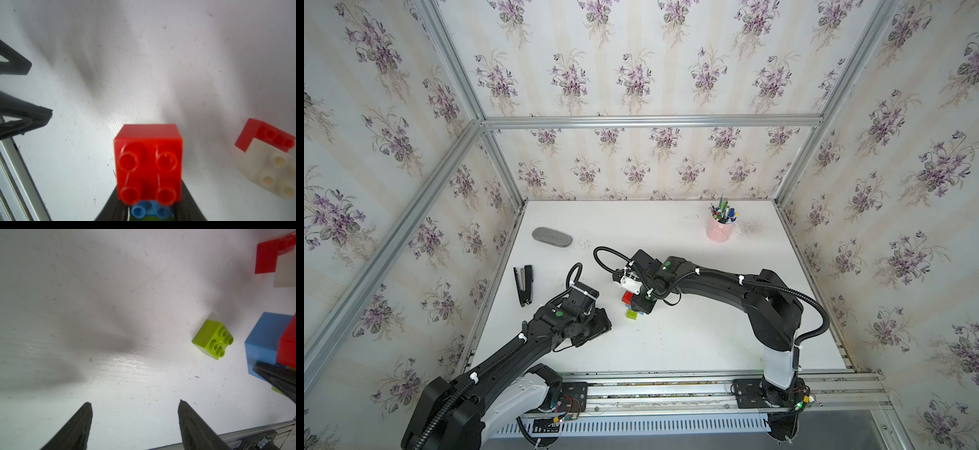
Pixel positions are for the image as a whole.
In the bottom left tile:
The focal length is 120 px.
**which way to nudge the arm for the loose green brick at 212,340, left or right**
right

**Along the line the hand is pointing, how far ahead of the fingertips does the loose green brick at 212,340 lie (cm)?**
~5.8cm

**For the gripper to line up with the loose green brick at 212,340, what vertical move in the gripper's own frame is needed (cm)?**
2.5cm up

